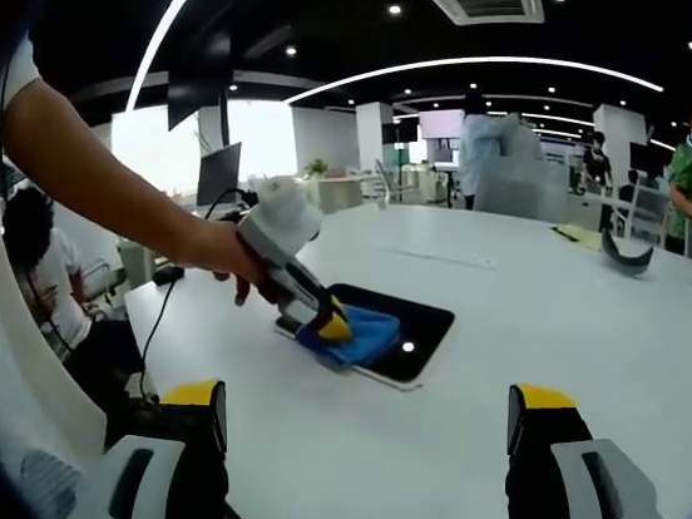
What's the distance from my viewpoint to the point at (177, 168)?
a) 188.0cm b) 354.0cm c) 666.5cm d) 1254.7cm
b)

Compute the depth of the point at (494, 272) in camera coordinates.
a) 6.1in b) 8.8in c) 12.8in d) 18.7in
d)

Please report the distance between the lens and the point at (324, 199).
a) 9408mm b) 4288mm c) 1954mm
b)

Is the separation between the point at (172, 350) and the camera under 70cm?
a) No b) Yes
b)

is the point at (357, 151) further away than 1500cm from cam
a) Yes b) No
b)

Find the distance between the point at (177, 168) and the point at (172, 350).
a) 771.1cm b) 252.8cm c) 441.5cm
c)

